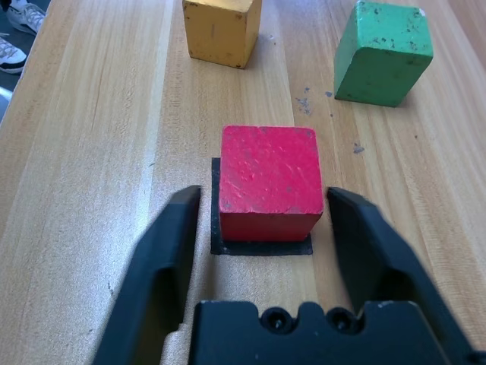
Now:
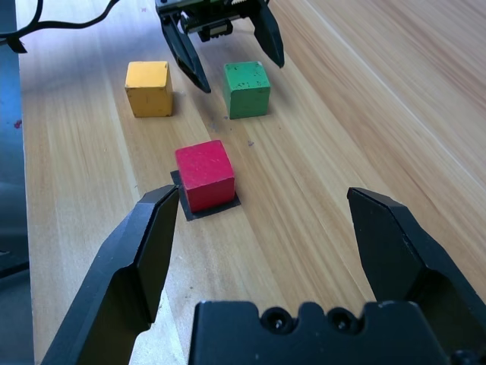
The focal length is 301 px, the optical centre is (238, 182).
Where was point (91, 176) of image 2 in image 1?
[95, 127]
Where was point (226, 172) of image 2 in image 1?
[309, 198]
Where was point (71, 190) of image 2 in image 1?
[60, 141]
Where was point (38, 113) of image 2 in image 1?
[64, 18]
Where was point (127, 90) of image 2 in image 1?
[184, 5]
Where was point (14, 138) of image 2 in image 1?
hidden
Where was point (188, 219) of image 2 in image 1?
[214, 250]
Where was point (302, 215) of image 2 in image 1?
hidden
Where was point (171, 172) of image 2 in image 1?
[214, 159]
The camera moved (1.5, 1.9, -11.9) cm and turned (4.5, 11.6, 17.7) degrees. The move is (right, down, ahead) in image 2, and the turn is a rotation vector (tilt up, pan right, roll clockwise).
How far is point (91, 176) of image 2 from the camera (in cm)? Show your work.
Same point in image 1: (95, 127)
Lens distortion: small
Without the rotation = (95, 127) rotated by (-4.5, -11.6, -17.7) degrees = (5, 207)
Shift in x = 5 − 91 = -86 px
Pixels from centre = 5 − 238 = -233 px
Depth = (focal length × move right − pixels from centre × move ahead) / shift = (301 × 1.5 − (-233) × (-11.9)) / (-86) = (451.5 − 2772.7) / (-86) = -2321.2 / (-86) = 27.0 cm
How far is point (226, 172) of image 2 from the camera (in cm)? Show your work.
Same point in image 1: (309, 198)
Lens distortion: small
Without the rotation = (309, 198) rotated by (-4.5, -11.6, -17.7) degrees = (253, 208)
Shift in y = 208 − 172 = 36 px
Pixels from centre = 208 − 182 = 26 px
Depth = (focal length × move down − pixels from centre × move ahead) / shift = (301 × 1.9 − 26 × (-11.9)) / 36 = (571.9 − (-309.4)) / 36 = 881.3 / 36 = 24.5 cm
